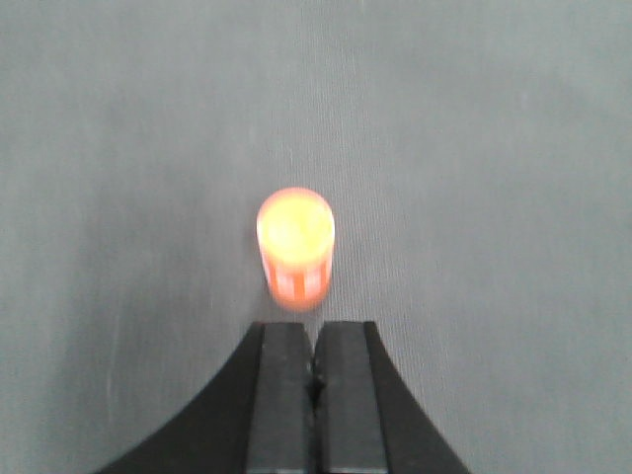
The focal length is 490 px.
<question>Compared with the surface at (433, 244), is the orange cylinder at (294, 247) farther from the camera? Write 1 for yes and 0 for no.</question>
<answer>0</answer>
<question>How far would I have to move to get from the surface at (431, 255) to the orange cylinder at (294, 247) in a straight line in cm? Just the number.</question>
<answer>12.6</answer>
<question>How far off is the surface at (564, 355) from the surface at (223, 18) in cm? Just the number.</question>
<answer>39.4</answer>
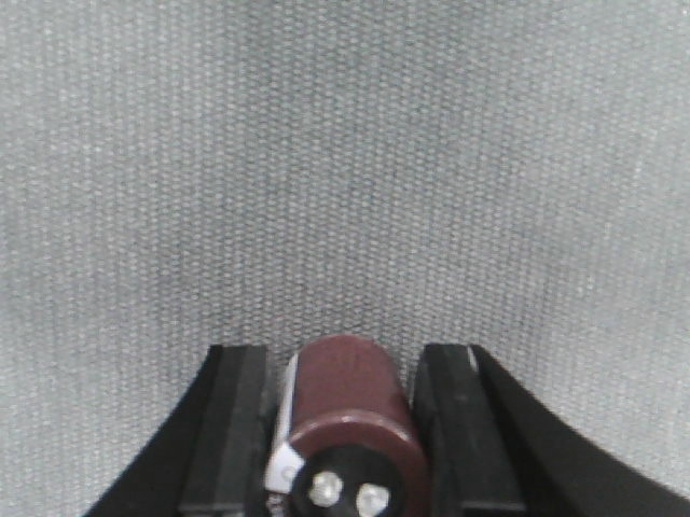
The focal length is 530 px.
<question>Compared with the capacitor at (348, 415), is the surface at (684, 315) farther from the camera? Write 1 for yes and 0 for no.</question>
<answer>1</answer>
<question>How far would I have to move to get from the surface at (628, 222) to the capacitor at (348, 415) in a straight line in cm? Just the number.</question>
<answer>8.6</answer>
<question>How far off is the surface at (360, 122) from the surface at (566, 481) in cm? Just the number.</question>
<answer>8.3</answer>
